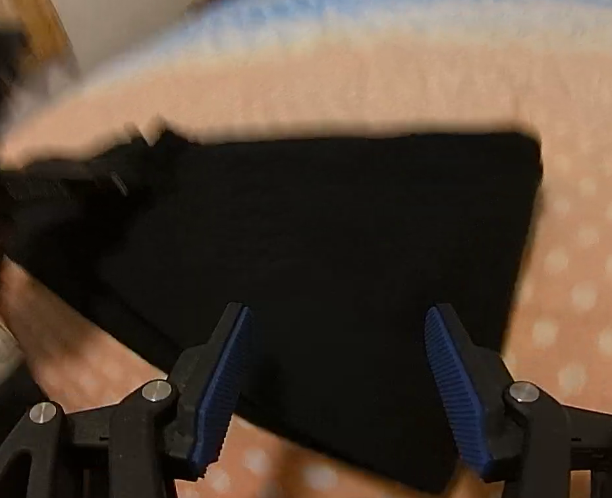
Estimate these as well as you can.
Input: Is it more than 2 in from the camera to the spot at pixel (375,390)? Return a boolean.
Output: True
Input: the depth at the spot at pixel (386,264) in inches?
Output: 6.1 in
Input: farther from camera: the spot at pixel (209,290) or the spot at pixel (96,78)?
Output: The spot at pixel (96,78)
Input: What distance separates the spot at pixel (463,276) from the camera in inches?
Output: 5.5 in
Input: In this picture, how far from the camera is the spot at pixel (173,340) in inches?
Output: 7.0 in
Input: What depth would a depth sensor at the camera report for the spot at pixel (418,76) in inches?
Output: 12.1 in
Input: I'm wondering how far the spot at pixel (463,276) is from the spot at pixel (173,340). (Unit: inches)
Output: 5.0 in
